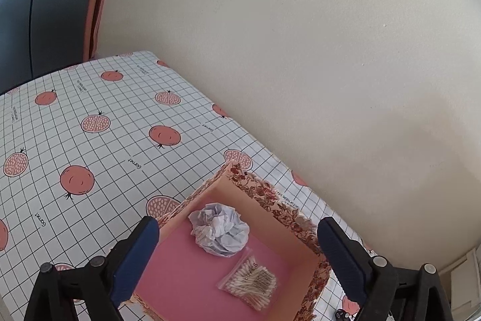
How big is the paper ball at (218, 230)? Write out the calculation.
Real size ≈ 8.6 cm
Opposite edges: (202, 209), (236, 253)
Size in pixels = √((236 − 202)² + (253 − 209)²) = 56 px
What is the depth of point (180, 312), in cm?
22.9
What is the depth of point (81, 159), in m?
0.307
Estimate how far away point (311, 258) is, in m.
0.311
